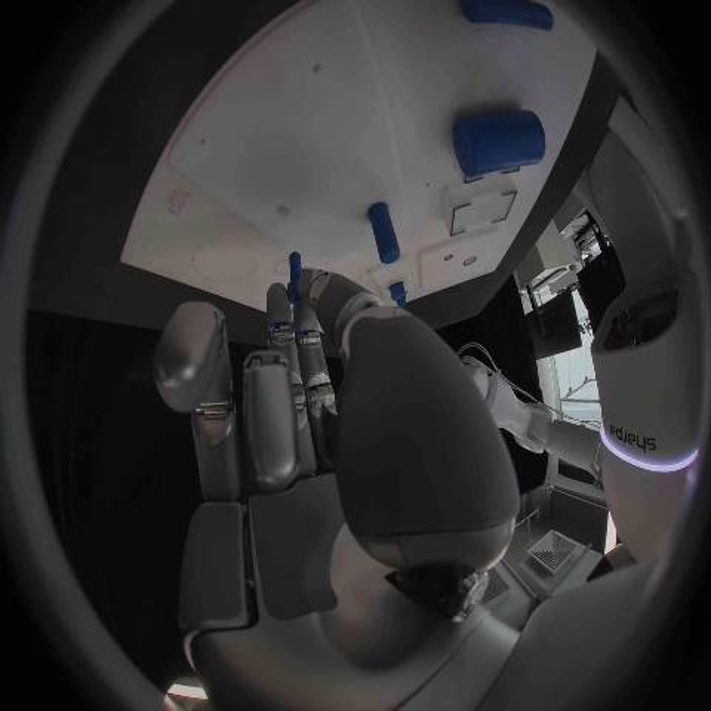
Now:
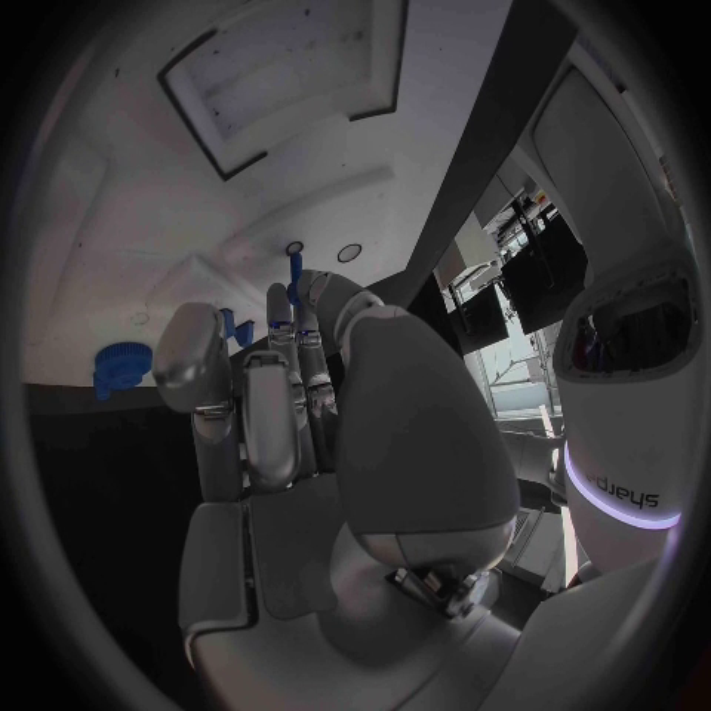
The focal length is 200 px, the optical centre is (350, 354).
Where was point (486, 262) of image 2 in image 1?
[564, 266]
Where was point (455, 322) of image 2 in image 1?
[531, 324]
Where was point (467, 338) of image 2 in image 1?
[542, 342]
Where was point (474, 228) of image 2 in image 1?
[553, 233]
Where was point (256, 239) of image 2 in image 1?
[435, 251]
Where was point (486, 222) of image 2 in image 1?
[563, 228]
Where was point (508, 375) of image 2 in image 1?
[582, 392]
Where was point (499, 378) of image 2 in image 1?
[572, 393]
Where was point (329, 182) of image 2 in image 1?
[471, 233]
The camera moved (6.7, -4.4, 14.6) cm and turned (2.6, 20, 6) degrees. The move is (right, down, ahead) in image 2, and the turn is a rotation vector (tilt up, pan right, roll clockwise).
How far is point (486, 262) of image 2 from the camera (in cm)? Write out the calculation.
In image 1: (564, 266)
Lens distortion: too large to triangulate
Estimated depth ≈ 131.1 cm
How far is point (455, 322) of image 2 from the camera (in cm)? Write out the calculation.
In image 1: (531, 324)
Lens distortion: too large to triangulate
Estimated depth ≈ 158.0 cm
